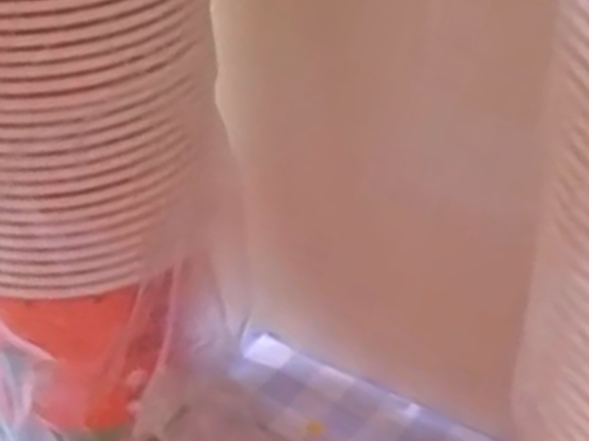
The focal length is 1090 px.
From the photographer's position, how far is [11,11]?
458 mm

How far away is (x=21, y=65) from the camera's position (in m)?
0.464

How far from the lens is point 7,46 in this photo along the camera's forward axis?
46.0 centimetres

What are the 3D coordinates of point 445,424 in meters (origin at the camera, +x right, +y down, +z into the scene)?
(0.084, 0.116, 0.661)

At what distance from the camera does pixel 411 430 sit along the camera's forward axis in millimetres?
657

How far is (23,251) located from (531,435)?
241 mm

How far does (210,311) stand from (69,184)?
0.125 metres

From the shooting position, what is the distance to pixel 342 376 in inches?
27.38

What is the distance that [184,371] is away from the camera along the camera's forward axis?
0.592m

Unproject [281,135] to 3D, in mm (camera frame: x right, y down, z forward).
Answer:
(-8, -52, 674)

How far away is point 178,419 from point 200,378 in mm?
36

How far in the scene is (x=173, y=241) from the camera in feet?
1.804

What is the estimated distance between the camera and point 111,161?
508mm

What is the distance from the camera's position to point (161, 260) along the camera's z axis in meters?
0.547

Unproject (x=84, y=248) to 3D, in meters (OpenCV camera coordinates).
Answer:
(-0.103, 0.014, 0.528)
